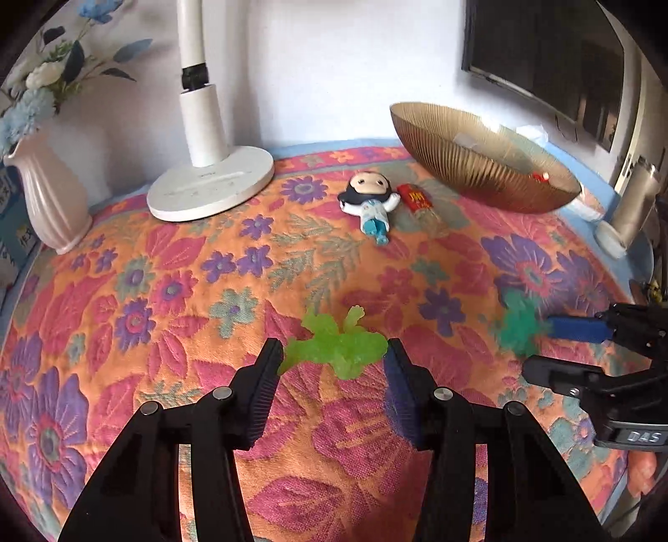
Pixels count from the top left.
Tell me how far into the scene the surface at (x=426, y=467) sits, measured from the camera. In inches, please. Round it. ~4 in.
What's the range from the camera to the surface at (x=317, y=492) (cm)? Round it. ~9 cm.
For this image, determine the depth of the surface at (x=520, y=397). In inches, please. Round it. ~4 in.
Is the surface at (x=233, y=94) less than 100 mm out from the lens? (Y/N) N.
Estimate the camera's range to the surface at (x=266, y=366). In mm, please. ~93 mm.
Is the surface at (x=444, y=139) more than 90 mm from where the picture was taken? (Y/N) Y.
